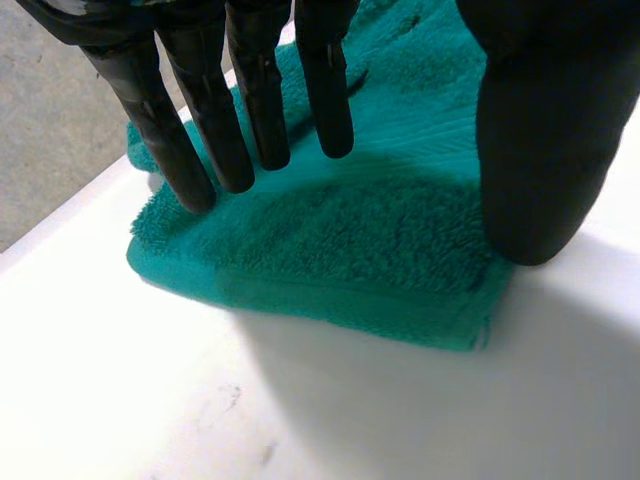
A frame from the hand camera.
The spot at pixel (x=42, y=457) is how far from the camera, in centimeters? About 14.9 centimeters.
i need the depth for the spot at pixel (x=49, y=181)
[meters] 0.557 meters from the camera.
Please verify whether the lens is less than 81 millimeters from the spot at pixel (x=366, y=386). No
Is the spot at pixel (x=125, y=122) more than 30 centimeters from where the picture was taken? Yes
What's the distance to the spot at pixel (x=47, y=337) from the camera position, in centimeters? 22.8 centimeters, roughly.
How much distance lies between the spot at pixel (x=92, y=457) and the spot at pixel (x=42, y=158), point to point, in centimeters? I'd say 55.0 centimeters.
